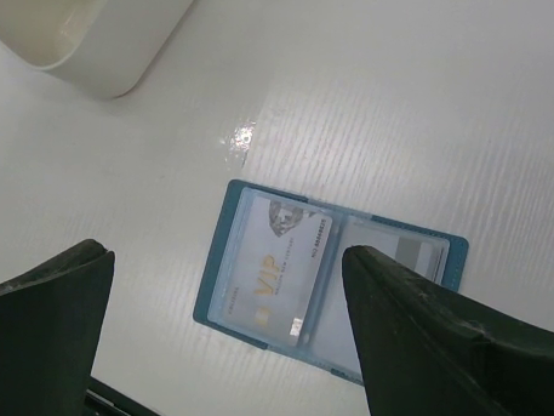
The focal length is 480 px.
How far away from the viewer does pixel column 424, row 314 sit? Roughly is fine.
Looks like 9 centimetres.
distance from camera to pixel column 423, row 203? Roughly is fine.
Its depth is about 30 centimetres.
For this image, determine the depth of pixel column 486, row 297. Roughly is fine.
I'd estimate 29 centimetres.
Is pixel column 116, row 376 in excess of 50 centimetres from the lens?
nope
